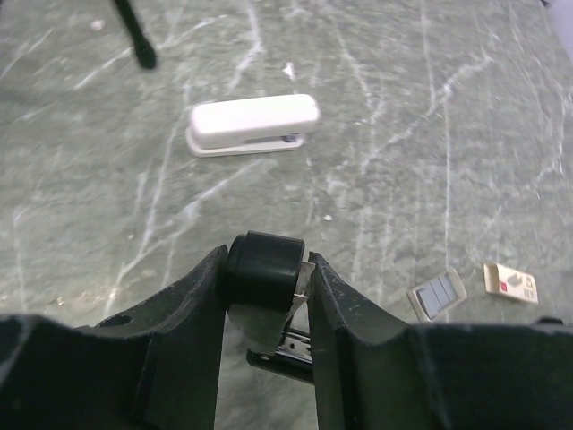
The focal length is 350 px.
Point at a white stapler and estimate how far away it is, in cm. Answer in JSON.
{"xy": [253, 124], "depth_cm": 27.1}
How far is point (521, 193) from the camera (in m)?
0.448
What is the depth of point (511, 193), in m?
0.438
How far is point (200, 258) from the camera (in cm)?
26.3
